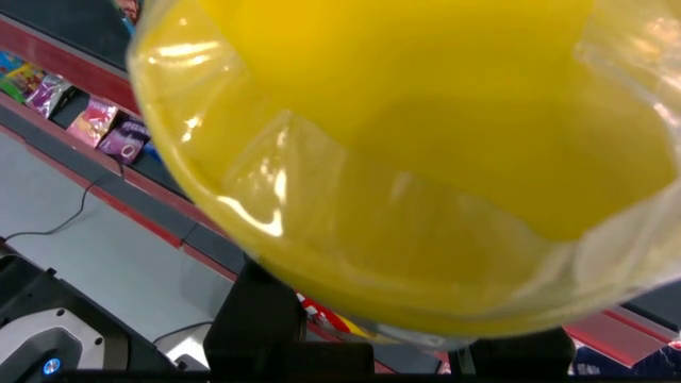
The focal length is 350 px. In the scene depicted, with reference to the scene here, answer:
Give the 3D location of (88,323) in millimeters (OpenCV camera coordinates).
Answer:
(-272, 142, 378)

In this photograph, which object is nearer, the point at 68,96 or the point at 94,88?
the point at 94,88

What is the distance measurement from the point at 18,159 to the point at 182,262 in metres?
0.910

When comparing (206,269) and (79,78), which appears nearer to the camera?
(79,78)

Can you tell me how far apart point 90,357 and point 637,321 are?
47.0 centimetres

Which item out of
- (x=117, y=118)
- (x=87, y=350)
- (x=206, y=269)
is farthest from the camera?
(x=206, y=269)

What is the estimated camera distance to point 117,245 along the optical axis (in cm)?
123.8

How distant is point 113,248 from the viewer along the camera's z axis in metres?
1.235

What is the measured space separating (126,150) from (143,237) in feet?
1.712

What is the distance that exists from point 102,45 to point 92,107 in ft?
1.994

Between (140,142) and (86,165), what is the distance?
27.58 inches

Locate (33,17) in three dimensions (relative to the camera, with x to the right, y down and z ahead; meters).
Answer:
(-0.376, -0.214, 0.429)

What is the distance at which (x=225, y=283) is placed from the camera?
114.2cm

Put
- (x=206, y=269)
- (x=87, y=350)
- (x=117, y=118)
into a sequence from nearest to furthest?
(x=87, y=350) → (x=117, y=118) → (x=206, y=269)

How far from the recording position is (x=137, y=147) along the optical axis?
825 millimetres

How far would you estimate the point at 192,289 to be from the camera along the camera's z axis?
1.140 metres

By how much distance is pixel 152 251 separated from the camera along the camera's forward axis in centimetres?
120.7

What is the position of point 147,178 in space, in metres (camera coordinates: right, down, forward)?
(-0.443, -0.032, 0.802)

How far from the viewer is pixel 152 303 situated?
114.2 cm

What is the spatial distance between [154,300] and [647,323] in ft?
4.103

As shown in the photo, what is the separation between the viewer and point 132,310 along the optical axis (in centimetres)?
114.3

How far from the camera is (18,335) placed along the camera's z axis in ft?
1.152

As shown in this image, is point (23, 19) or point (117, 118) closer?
point (23, 19)
